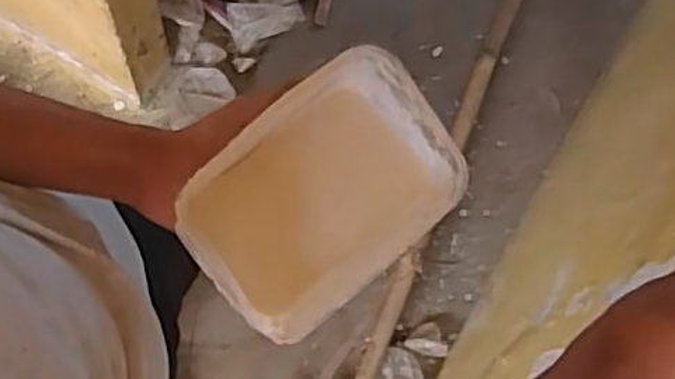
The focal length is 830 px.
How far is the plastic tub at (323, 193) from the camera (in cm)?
52.9
